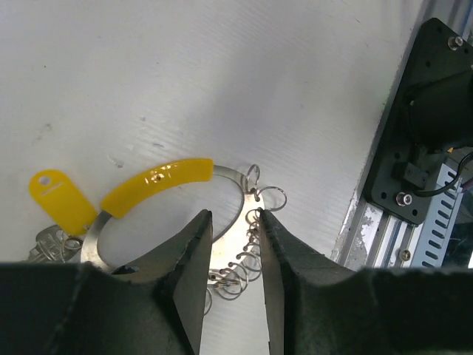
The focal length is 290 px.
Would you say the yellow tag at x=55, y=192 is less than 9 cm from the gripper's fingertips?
No
